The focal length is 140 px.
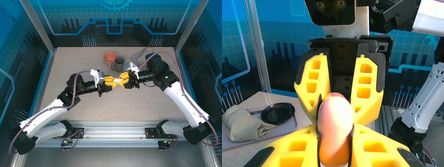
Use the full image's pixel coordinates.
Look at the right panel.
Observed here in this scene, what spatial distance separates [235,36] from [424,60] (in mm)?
901

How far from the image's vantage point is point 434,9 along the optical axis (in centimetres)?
23.2

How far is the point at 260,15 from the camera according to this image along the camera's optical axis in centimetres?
71.2

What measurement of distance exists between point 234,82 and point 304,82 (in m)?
0.731

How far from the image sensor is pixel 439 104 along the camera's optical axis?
1.181ft

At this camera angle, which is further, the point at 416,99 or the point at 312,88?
the point at 416,99

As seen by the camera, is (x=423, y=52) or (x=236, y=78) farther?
(x=236, y=78)

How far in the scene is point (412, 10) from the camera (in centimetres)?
19.8

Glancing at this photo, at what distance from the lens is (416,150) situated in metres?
0.382

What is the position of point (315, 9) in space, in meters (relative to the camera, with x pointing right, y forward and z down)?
(-0.016, 0.122, -0.067)

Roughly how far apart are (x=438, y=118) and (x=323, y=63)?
78.5 cm

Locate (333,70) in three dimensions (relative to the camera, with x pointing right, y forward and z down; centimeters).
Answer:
(0.0, 16.8, -1.6)

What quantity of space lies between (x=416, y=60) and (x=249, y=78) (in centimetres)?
87.4

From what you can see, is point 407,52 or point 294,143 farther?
point 407,52

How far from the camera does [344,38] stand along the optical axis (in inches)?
5.70

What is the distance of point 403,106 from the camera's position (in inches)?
28.26

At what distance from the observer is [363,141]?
69mm
